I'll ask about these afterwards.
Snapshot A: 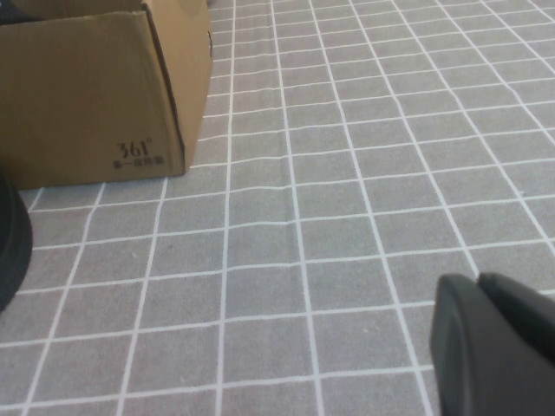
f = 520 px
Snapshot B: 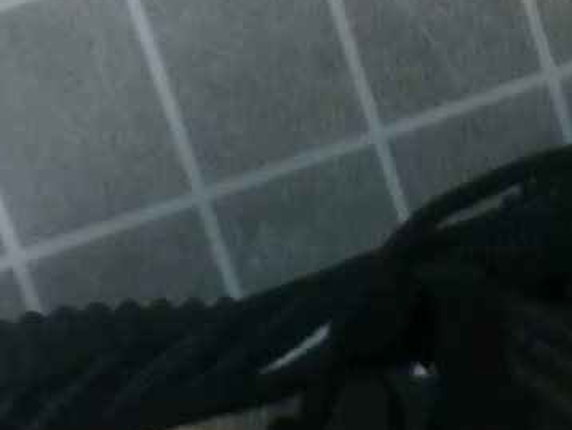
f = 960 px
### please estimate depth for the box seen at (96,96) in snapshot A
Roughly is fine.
Around 33 cm

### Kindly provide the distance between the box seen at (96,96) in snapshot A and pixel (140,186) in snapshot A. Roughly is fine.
Around 8 cm

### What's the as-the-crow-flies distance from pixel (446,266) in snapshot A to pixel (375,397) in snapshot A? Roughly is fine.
Around 10 cm

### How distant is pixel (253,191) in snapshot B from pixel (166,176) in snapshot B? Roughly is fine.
Around 2 cm

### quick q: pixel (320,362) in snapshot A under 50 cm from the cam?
Yes

